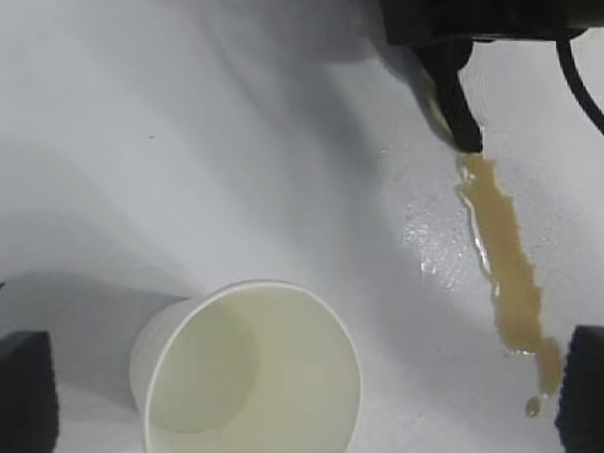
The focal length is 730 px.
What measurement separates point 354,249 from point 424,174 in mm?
51

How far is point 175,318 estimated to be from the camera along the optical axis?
238mm

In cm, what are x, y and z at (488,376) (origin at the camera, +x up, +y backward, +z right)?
(-7.1, -35.0, 8.9)

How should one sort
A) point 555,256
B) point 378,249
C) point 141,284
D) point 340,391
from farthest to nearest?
point 555,256 > point 378,249 > point 141,284 > point 340,391

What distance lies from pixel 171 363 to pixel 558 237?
0.21 metres

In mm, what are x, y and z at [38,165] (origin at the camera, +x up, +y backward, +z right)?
(22, -269, -96)

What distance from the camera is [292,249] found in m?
0.31

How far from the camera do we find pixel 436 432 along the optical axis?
336 mm

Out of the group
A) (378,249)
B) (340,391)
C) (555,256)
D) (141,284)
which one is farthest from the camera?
(555,256)

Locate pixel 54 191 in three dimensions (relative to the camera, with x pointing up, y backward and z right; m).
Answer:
(0.013, -0.271, -0.091)

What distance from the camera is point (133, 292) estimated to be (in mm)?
282

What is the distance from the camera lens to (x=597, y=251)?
0.38 meters

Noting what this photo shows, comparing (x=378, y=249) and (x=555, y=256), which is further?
(x=555, y=256)

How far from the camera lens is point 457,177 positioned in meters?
0.35

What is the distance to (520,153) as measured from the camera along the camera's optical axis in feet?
1.19

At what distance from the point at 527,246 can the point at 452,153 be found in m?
0.06

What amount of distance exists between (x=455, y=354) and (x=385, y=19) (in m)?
0.16

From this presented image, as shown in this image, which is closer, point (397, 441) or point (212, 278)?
point (212, 278)

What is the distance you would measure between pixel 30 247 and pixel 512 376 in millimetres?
229

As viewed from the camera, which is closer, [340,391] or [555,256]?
[340,391]

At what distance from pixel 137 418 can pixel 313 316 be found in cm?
8.4

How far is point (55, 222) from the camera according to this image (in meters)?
0.27

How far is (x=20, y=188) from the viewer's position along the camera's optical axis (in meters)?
0.27
